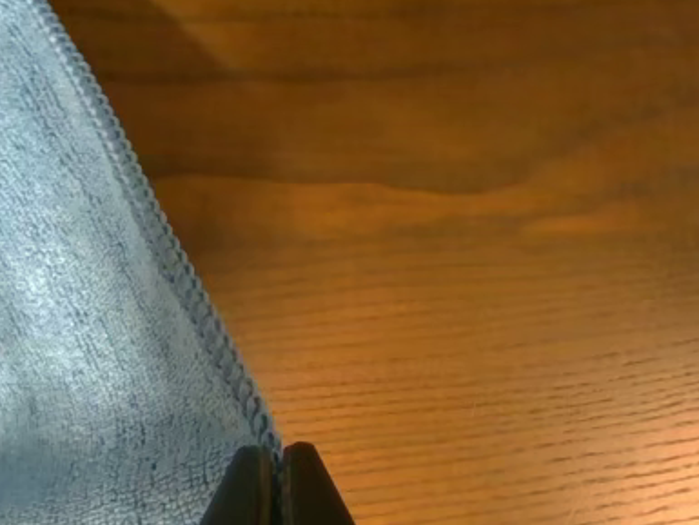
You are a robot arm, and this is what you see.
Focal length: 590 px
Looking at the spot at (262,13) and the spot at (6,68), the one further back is the spot at (262,13).
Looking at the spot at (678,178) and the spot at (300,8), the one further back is the spot at (678,178).
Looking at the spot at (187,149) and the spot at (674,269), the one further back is the spot at (674,269).
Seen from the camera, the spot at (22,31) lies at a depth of 14.3 cm.
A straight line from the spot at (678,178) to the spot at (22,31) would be 21.1 cm long.
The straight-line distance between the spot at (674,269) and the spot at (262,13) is 16.5 cm.
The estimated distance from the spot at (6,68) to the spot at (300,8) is 8.3 cm.
